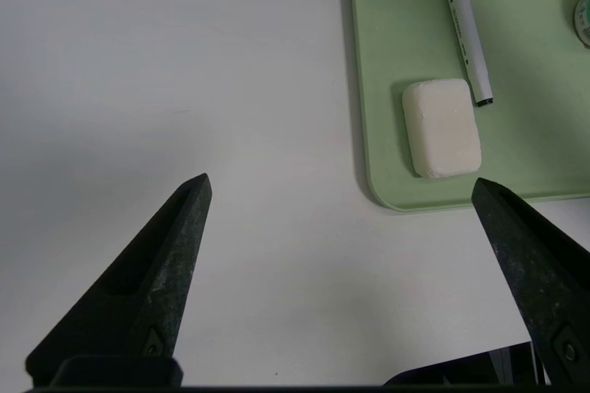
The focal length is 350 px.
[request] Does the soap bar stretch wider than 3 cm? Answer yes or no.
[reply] yes
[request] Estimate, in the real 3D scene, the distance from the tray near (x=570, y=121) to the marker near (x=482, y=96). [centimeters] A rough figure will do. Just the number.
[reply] 13
